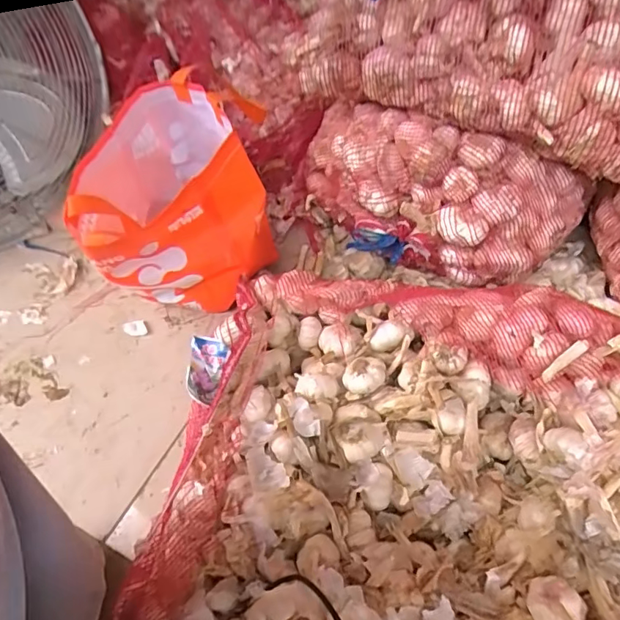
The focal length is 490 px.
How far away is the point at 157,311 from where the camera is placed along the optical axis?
760 mm

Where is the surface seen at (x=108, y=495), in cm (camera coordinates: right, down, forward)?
(-24.4, 22.4, 59.4)

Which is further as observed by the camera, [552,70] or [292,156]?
[292,156]

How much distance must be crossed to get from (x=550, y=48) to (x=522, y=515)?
459mm

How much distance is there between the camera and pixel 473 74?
523 millimetres

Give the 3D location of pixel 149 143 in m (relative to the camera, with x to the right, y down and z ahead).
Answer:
(-0.226, -0.235, 0.693)

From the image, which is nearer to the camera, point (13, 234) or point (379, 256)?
point (379, 256)

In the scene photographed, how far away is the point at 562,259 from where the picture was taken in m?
0.704

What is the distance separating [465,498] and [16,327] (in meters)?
0.688

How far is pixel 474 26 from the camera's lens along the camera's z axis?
20.12 inches

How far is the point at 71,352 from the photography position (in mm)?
721

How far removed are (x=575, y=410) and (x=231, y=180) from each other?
462 mm

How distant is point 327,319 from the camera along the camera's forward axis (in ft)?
2.009

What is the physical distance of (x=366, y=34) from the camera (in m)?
0.563

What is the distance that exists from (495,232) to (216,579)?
50.1 centimetres

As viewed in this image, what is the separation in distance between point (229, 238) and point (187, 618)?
45.2 cm

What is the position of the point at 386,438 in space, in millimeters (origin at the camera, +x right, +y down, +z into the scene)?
(80, 135, 515)

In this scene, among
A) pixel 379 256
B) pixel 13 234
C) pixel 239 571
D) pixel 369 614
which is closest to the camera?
pixel 369 614

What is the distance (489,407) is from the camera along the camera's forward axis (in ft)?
1.845

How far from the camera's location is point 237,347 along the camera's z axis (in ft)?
1.858

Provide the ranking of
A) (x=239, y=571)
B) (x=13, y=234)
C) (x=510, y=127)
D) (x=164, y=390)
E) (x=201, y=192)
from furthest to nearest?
1. (x=13, y=234)
2. (x=164, y=390)
3. (x=201, y=192)
4. (x=510, y=127)
5. (x=239, y=571)

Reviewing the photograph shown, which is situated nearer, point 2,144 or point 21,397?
point 21,397

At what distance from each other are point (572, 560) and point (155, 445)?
0.476 m
